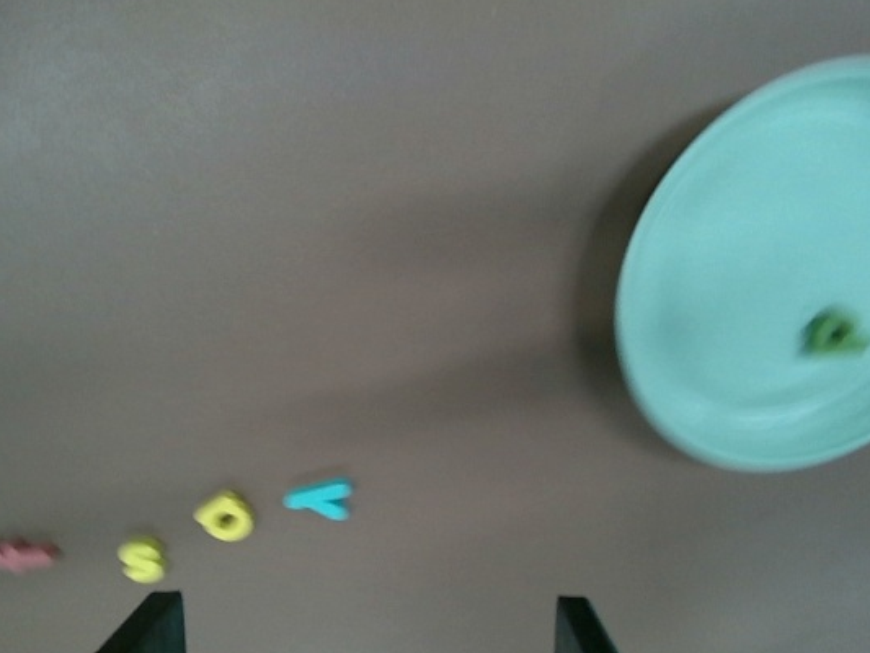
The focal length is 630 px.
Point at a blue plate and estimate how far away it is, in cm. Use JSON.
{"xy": [777, 294], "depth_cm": 32.9}
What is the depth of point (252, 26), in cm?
27.2
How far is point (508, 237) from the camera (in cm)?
31.3
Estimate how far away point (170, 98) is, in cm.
28.0
